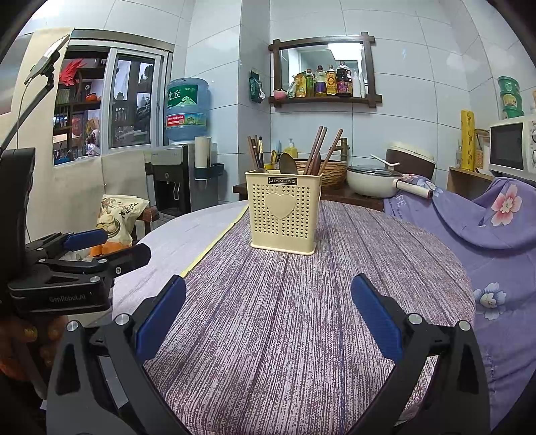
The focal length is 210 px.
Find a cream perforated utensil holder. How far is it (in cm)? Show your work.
Position in the image: (283, 201)
Endpoints: (249, 208), (317, 215)
Apparent size = sqrt((317 - 249)**2 + (215 - 208)**2) = 68 px
Real size ~ 13.2 cm
Depth = focal length * real size / apparent size = 210 * 13.2 / 68 = 40.8 cm
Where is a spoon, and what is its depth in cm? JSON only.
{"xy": [287, 165], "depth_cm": 41.0}
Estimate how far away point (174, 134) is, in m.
1.034
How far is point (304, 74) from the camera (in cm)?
111.5
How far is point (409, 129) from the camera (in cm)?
98.5
